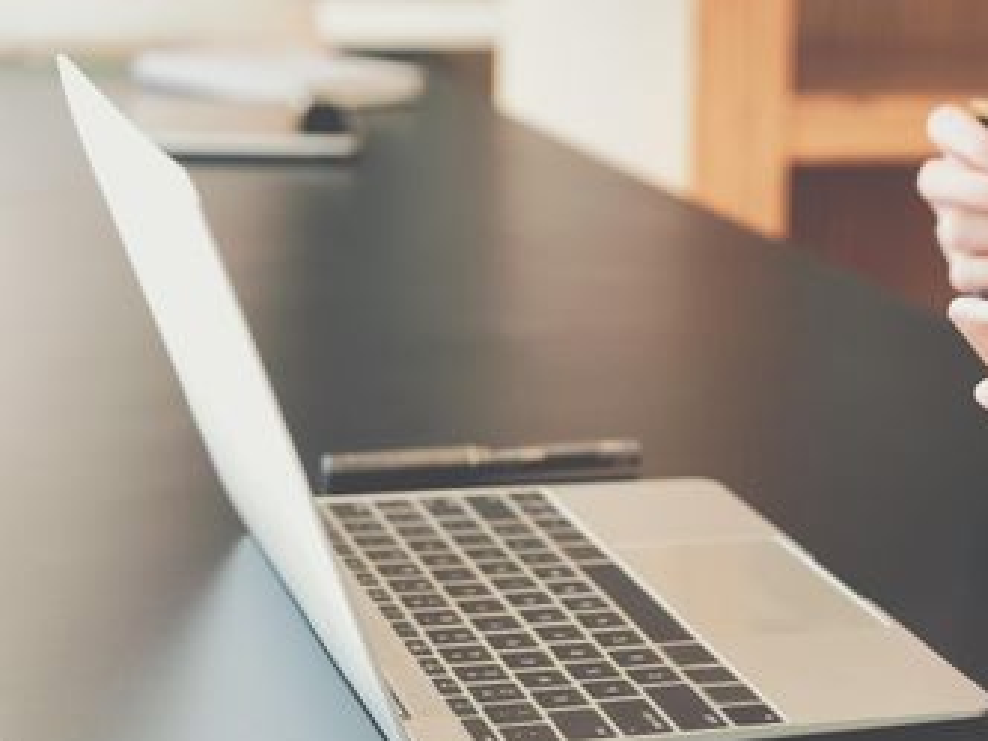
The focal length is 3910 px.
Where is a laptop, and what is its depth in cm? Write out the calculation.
Position in the image: (513, 557)
Opposite edges: (66, 93), (959, 718)
Span in pixels = sqrt((959 - 66)^2 + (718 - 93)^2) = 1090 px
Physical span ≈ 37.6 cm
Distance = focal length * physical span / span in pixels = 3910 * 37.6 / 1090 = 134.9 cm
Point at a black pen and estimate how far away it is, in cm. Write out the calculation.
Position in the image: (480, 465)
Opposite edges: (322, 474), (638, 456)
Span in pixels = sqrt((638 - 322)^2 + (474 - 456)^2) = 317 px
Physical span ≈ 12.6 cm
Distance = focal length * physical span / span in pixels = 3910 * 12.6 / 317 = 155.4 cm
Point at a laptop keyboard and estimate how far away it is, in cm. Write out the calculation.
Position in the image: (534, 623)
Opposite edges: (325, 510), (772, 724)
Span in pixels = sqrt((772 - 325)^2 + (724 - 510)^2) = 496 px
Physical span ≈ 17.3 cm
Distance = focal length * physical span / span in pixels = 3910 * 17.3 / 496 = 136.4 cm
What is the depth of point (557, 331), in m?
1.866
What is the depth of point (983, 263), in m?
1.752
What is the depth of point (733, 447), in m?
1.640
